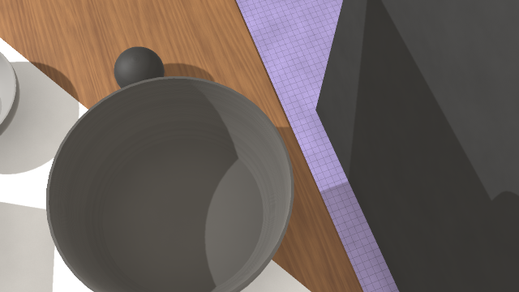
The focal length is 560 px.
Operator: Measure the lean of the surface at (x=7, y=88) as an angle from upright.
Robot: 56 degrees.
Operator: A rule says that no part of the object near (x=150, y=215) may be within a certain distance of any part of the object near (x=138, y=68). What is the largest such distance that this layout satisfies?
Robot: 26mm.
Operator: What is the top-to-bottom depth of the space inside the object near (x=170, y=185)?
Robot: 71mm.
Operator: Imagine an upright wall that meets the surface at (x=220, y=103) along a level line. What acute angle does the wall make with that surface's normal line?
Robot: 83 degrees.
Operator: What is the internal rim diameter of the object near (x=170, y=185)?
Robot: 155mm.
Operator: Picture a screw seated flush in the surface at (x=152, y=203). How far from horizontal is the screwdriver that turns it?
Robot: 90 degrees.
